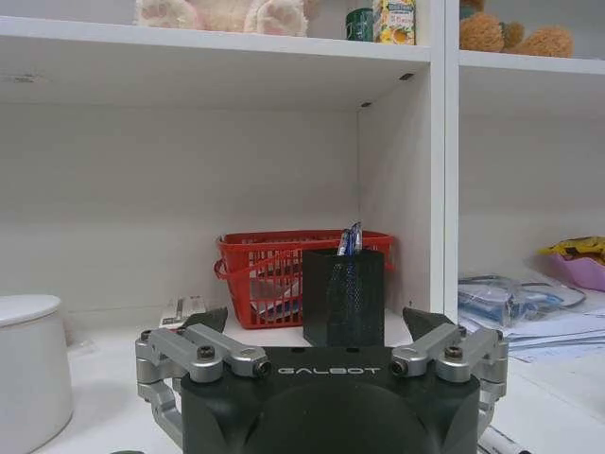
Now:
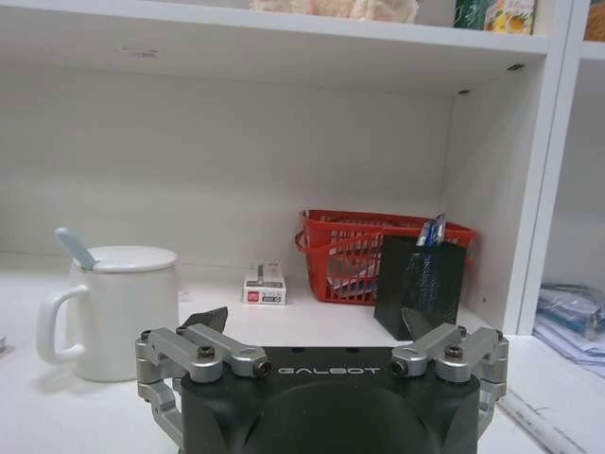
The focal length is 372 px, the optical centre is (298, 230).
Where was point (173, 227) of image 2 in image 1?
[73, 271]
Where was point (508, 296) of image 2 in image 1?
[430, 296]
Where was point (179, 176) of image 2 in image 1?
[75, 213]
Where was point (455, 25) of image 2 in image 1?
[347, 39]
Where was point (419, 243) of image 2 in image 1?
[339, 254]
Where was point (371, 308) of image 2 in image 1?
[300, 329]
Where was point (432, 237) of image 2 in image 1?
[351, 247]
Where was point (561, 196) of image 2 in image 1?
[464, 196]
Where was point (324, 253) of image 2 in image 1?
[245, 277]
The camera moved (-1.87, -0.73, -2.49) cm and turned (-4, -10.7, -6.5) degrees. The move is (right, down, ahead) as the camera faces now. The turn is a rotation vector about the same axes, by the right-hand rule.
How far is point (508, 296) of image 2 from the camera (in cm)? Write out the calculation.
Same point in image 1: (430, 296)
Lens distortion: small
Corrected for the turn = (430, 296) rotated by (4, 10.7, 6.5) degrees = (505, 294)
Shift in x = 505 - 508 = -3 px, too small to triangulate
Depth ≈ 44.5 cm
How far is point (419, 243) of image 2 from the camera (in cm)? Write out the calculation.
Same point in image 1: (339, 254)
Lens distortion: small
Corrected for the turn = (339, 254) rotated by (4, 10.7, 6.5) degrees = (410, 237)
Shift in x = 410 - 419 = -9 px, too small to triangulate
Depth ≈ 45.7 cm
